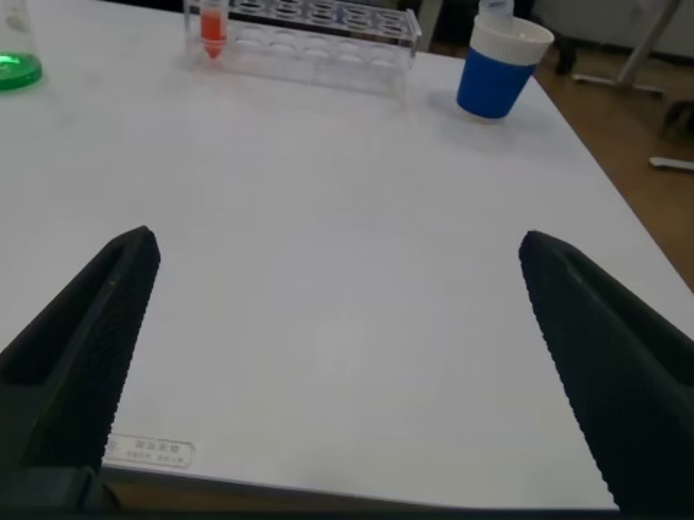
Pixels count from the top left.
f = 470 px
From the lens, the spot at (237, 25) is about 59cm away.
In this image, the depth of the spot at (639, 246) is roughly 41cm.
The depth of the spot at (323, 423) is 23cm.
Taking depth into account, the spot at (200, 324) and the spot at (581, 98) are 296cm apart.
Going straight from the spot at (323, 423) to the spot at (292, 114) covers 33cm.
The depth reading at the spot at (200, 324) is 26cm.
